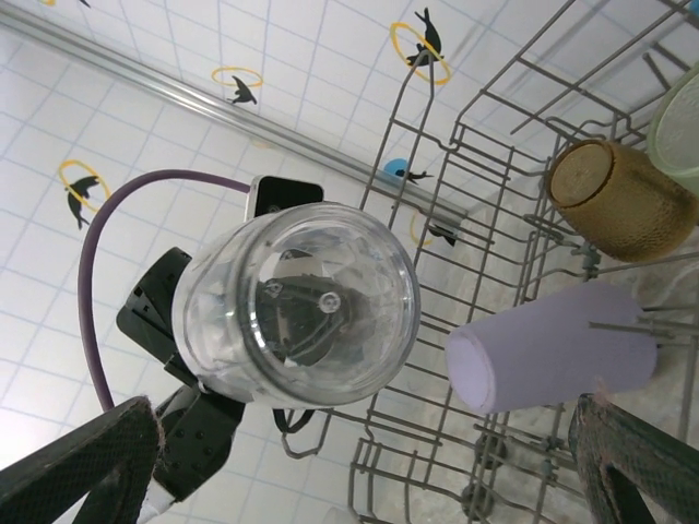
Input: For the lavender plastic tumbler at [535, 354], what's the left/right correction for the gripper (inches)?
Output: 4.5 to the right
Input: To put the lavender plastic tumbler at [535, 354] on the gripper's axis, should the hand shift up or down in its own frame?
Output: down
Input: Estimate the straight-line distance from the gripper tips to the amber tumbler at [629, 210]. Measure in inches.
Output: 10.1
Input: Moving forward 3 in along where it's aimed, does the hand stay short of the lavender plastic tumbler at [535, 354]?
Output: Yes.
